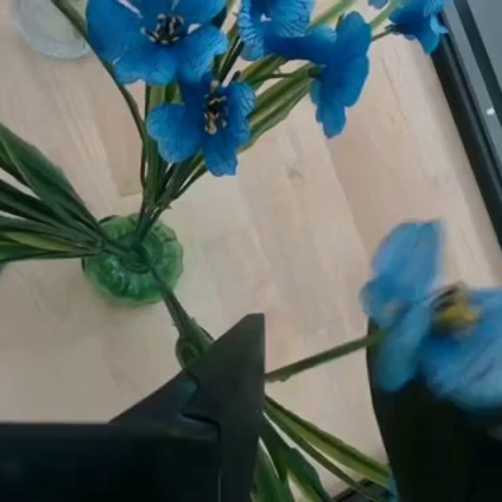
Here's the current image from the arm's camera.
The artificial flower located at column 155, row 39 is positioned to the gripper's left.
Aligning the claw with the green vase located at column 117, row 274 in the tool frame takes 0.110 m to the left and 0.055 m down.
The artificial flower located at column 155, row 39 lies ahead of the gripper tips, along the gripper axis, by 0.032 m.
